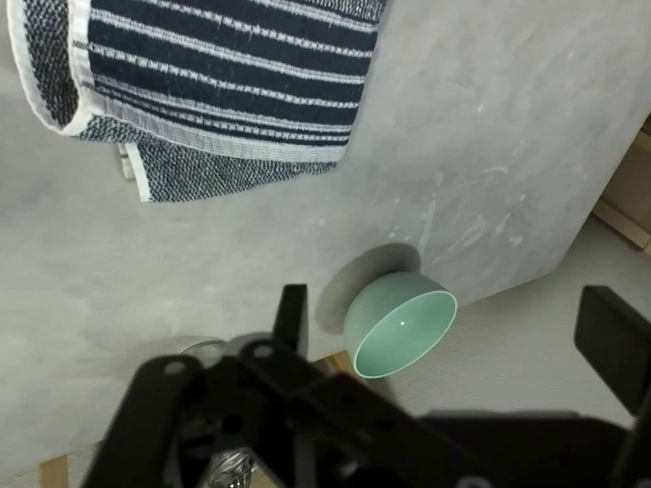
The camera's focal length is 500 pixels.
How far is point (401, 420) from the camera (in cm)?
8.6
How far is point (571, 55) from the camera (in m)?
0.532
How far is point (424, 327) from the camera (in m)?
0.689
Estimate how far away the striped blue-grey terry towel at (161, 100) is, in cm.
32.5
